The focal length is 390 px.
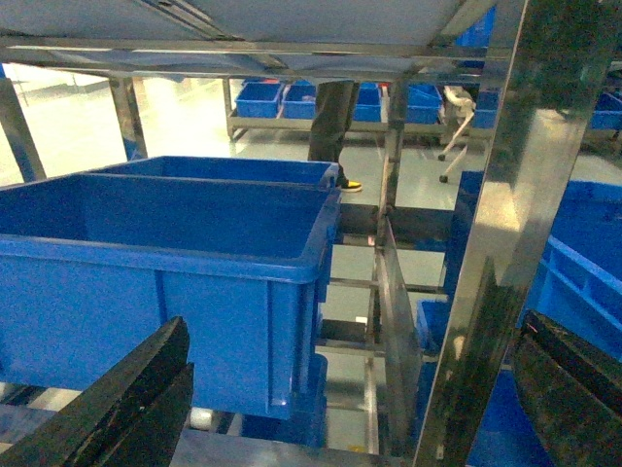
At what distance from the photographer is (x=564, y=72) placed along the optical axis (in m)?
0.154

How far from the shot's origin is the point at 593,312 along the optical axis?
333 millimetres

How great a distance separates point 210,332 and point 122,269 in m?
0.095

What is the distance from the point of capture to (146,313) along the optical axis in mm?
361

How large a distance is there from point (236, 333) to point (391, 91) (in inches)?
29.15

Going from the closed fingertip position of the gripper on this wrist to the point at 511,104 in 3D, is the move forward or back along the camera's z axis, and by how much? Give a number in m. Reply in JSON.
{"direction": "forward", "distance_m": 0.063}

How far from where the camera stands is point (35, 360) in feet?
1.346

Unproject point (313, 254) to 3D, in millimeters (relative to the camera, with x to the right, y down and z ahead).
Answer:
(-5, 10, 339)

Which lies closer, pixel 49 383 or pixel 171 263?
pixel 171 263

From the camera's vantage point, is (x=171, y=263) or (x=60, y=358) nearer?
(x=171, y=263)

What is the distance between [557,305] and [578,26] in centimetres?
32.1

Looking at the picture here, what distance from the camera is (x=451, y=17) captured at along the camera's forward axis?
0.942 feet

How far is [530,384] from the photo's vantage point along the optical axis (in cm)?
9.3

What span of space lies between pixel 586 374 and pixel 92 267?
371 millimetres

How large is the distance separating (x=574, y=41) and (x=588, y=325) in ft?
0.917

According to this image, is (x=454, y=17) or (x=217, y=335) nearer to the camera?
(x=454, y=17)

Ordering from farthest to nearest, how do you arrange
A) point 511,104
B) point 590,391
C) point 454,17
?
point 454,17, point 511,104, point 590,391

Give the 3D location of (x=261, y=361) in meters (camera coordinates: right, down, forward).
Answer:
(-0.054, 0.111, 0.366)

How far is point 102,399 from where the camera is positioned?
7.1cm

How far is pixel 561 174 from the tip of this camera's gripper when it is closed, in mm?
138

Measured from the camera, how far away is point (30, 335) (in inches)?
15.68

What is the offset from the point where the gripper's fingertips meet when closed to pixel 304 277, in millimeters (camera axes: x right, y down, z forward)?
(-21, 5, 211)

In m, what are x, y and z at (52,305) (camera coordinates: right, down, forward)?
(-0.258, 0.060, 0.377)

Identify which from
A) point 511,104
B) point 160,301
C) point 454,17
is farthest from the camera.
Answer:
point 160,301

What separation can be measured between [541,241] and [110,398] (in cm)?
19.7

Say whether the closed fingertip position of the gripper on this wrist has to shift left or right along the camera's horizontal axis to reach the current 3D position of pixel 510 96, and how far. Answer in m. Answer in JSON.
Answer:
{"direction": "right", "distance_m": 0.071}

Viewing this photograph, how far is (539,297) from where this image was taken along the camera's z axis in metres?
0.424
